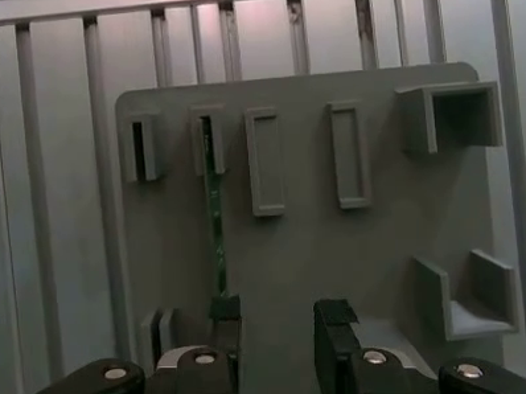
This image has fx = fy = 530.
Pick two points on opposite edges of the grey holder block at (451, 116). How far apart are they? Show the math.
Physical span: about 4.8 cm
Edges: (403, 123), (499, 111)
Span in the image = sqrt((499 - 403)^2 + (123 - 111)^2) = 97 px
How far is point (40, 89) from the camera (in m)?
0.303
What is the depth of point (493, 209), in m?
0.301
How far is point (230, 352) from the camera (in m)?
0.116
